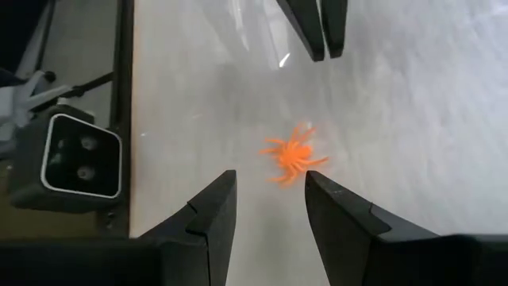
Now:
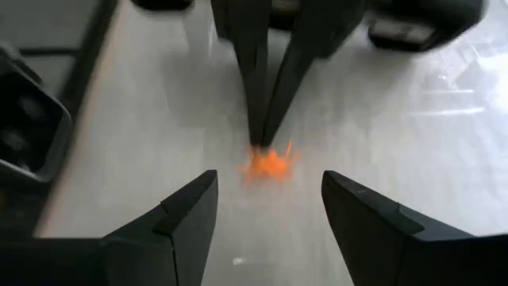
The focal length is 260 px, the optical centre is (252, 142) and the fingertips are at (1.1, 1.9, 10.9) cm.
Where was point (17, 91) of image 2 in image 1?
[76, 133]
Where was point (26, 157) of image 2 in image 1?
[100, 185]
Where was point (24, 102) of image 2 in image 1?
[85, 142]
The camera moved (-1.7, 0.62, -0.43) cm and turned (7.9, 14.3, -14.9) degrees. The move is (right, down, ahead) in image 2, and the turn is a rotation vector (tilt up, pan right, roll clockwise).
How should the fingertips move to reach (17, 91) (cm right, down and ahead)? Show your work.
In image 1: (76, 133)
Lens distortion: small
With the camera's turn undone = (76, 133) rotated by (-7.9, -14.3, 14.9) degrees = (-32, 106)
Disparity in x = -32 - 17 = -49 px
Pixels from centre = -32 - 252 = -284 px
Depth = (focal length * move right - pixels from centre * move ahead) / disparity = (260 * (-1.7) - (-284) * (-0.43)) / (-49) = (-442 - 122.12) / (-49) = -564.12 / (-49) = 11.5 cm
Right of the camera = (x - centre x) * depth / focal length = (17 - 252) * 11.5 / 260 = -10.4 cm
Down from the camera = (y - centre y) * depth / focal length = (91 - 142) * 11.5 / 260 = -2.3 cm
Offset = (right, down, depth) - fingertips = (-10.4, -2.3, 11.5) - (1.1, 1.9, 10.9) = (-11.5, -4.2, 0.6) cm
Would closing now pinch that exact spot? no
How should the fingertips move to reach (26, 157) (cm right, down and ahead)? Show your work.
In image 1: (100, 185)
Lens distortion: small
With the camera's turn undone = (100, 185) rotated by (-7.9, -14.3, 14.9) degrees = (-23, 175)
Disparity in x = -23 - 26 = -49 px
Pixels from centre = -23 - 252 = -275 px
Depth = (focal length * move right - pixels from centre * move ahead) / disparity = (260 * (-1.7) - (-275) * (-0.43)) / (-49) = (-442 - 118.25) / (-49) = -560.25 / (-49) = 11.4 cm
Right of the camera = (x - centre x) * depth / focal length = (26 - 252) * 11.4 / 260 = -9.9 cm
Down from the camera = (y - centre y) * depth / focal length = (157 - 142) * 11.4 / 260 = 0.7 cm
Offset = (right, down, depth) - fingertips = (-9.9, 0.7, 11.4) - (1.1, 1.9, 10.9) = (-11.0, -1.2, 0.5) cm
Would closing now pinch that exact spot? no
